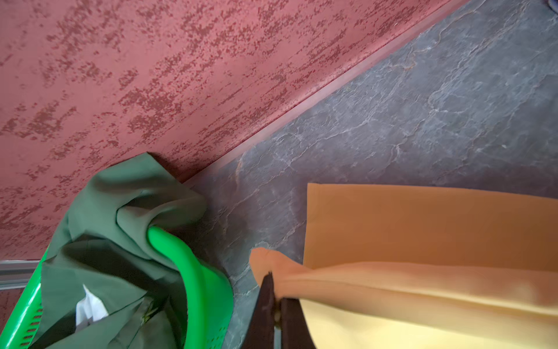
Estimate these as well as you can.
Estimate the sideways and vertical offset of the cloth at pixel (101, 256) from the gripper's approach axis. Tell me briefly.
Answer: Move 20.2 centimetres to the left and 9.4 centimetres down.
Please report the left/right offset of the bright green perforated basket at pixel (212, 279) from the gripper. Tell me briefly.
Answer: That's 6.7 centimetres to the left.
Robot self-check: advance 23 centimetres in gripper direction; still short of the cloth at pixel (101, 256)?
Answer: no
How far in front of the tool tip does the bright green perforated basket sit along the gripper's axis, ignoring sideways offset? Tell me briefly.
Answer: 7.2 centimetres more.
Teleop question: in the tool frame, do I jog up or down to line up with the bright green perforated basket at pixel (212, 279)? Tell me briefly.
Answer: The gripper should go down.
